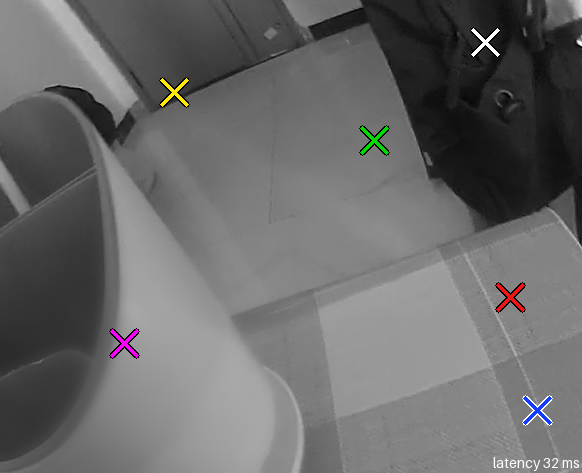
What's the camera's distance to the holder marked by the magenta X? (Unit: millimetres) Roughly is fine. 129 mm
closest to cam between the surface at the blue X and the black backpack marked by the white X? the surface at the blue X
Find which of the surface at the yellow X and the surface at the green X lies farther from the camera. the surface at the yellow X
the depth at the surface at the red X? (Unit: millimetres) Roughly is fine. 232 mm
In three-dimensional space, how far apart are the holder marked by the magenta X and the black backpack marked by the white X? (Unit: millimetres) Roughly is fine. 351 mm
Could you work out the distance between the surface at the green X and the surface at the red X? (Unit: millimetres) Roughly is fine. 1136 mm
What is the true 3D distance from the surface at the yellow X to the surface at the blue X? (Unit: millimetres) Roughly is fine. 2521 mm
